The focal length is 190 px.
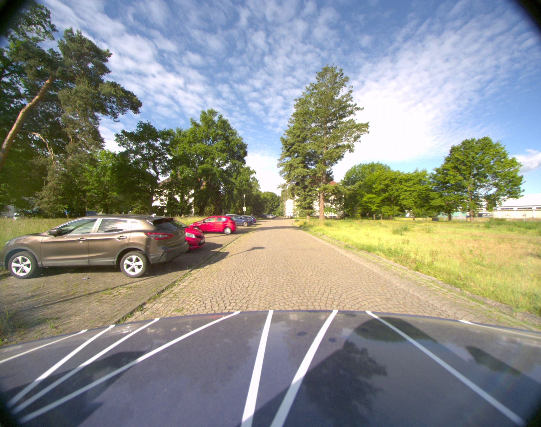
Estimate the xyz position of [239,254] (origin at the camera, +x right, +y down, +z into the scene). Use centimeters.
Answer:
(-134, 163, 800)

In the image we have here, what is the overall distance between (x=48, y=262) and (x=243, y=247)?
661 cm

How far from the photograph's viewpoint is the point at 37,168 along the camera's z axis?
1856 centimetres

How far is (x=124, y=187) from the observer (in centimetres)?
3033

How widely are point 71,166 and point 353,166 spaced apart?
64.9 metres

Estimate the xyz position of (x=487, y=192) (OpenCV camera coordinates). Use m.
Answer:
(28.91, -3.12, 25.46)

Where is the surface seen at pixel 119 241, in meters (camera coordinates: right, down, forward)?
(-3.70, 0.62, 4.63)

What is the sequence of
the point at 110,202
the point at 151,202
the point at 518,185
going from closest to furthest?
the point at 518,185 < the point at 151,202 < the point at 110,202

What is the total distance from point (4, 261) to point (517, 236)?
23.7 m

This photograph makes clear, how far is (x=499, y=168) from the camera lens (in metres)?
22.6

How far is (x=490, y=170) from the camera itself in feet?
78.1

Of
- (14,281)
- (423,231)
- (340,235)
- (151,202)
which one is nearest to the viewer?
(14,281)

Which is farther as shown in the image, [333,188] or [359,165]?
[359,165]

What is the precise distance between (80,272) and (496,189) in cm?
3621

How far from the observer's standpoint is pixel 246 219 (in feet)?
84.2

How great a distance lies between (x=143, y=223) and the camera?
5004 millimetres

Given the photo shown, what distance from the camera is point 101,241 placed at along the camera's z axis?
4.72 meters

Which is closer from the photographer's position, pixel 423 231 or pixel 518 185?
pixel 423 231

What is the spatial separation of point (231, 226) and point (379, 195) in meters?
36.9

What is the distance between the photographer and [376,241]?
10879 millimetres

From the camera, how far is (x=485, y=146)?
23.8 m

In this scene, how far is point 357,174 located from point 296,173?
101ft

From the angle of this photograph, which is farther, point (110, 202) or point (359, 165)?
point (359, 165)
